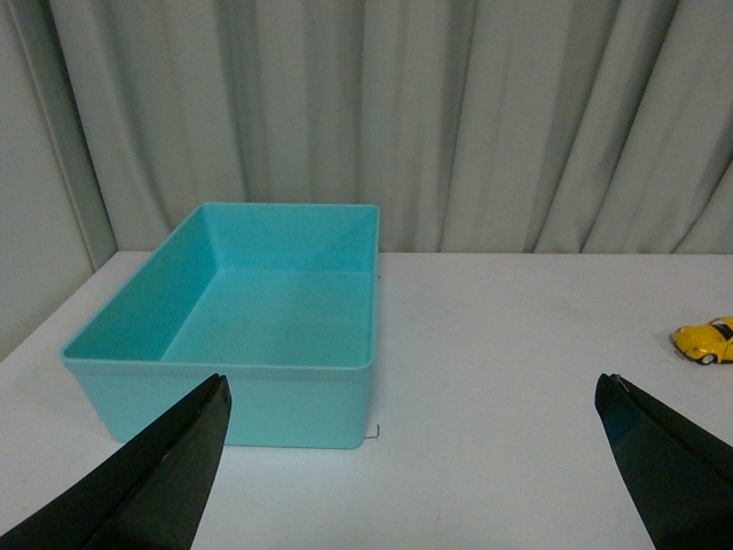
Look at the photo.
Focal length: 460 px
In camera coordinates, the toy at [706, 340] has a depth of 47 cm.
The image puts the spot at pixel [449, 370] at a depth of 48 cm.
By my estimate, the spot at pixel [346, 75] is 53 cm from the camera.
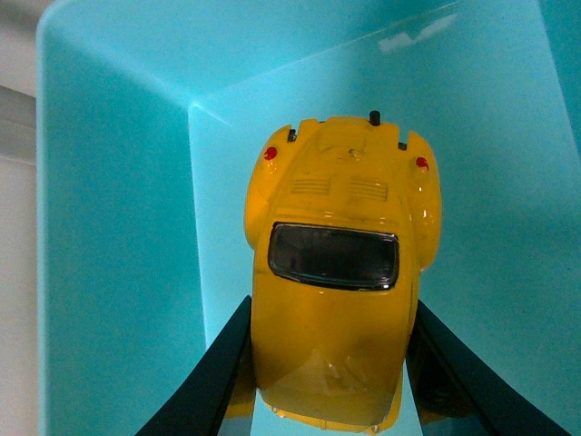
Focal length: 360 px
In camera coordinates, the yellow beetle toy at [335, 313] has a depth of 7 cm.
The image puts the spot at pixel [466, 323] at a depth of 18 cm.
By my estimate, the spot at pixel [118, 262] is 19 cm from the camera.
